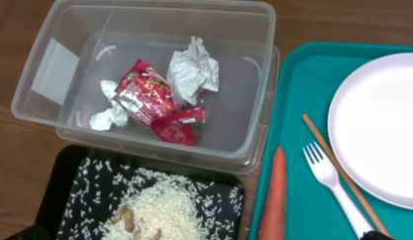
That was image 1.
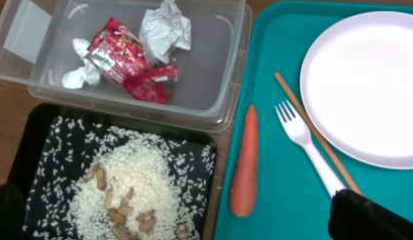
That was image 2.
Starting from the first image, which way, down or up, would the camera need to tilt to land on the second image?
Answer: Down
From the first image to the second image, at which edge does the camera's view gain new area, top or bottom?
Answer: Bottom
